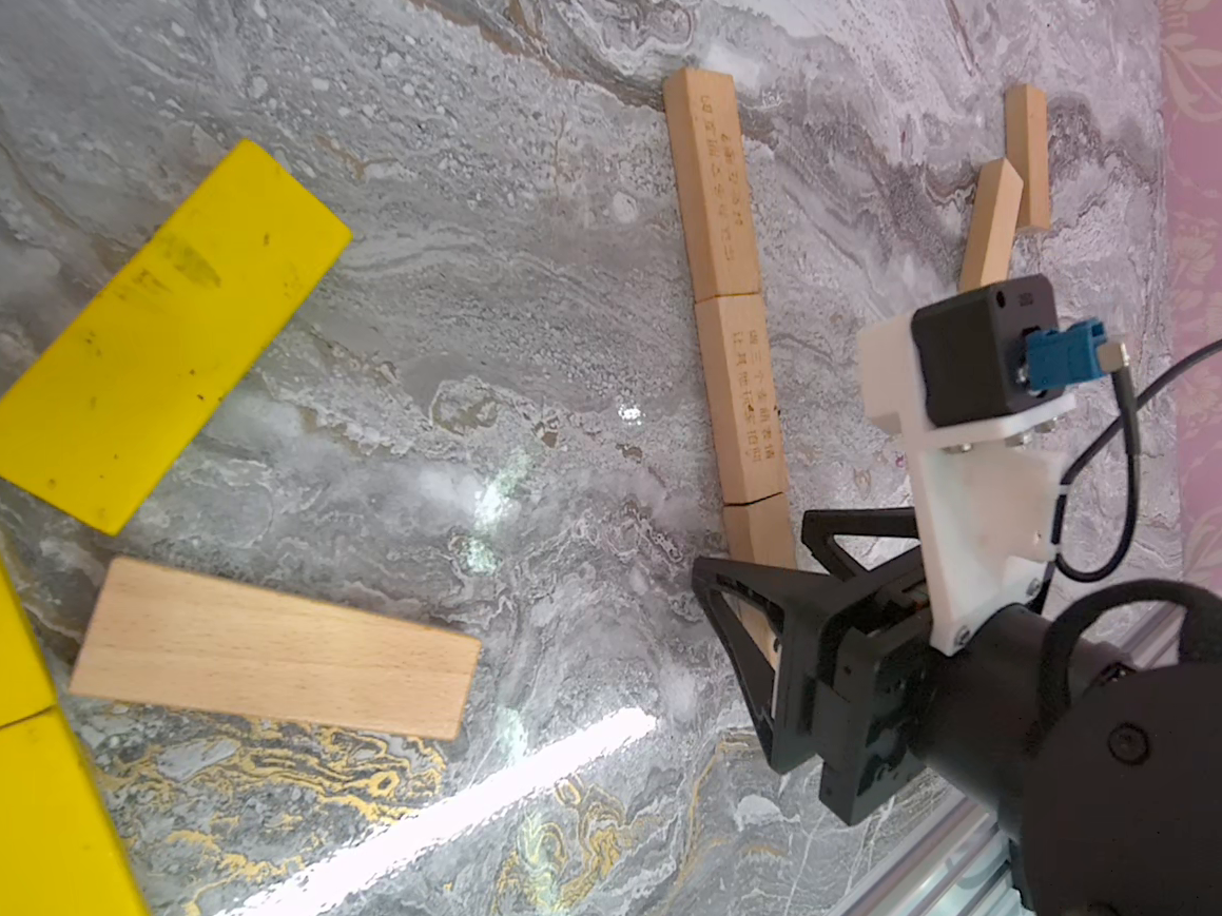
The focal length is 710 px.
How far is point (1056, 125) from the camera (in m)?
0.47
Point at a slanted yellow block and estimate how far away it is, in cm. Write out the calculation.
Location: (98, 416)
Endpoints: (33, 494), (309, 193)
Size in pixels = sqrt((309 - 33)**2 + (494 - 193)**2) = 408 px
Physical size ~ 8.9 cm
Depth = focal length * physical size / size in pixels = 710 * 8.9 / 408 = 15.5 cm
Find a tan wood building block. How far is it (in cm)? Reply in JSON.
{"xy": [1026, 104], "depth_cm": 41.6}
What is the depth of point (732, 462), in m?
0.28
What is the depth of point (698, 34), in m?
0.28
